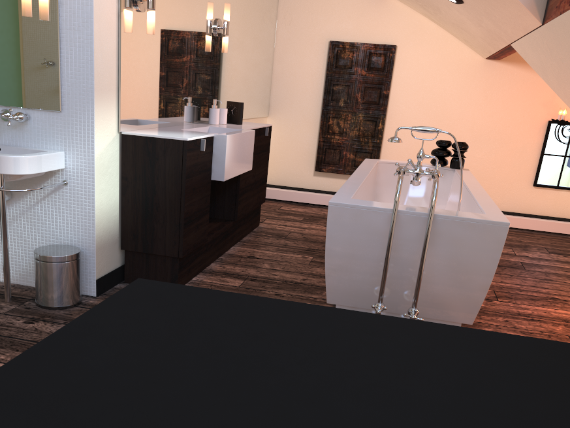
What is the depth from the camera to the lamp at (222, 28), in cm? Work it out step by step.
Edge pixels: (226, 3), (223, 52)
True size parallel to the image plane ≈ 35.5 cm
Apparent size = sqrt((226 - 223)^2 + (52 - 3)^2) = 49 px
Focal length ≈ 580 px
Depth = focal length * true size / apparent size = 580 * 35.5 / 49 = 420.2 cm
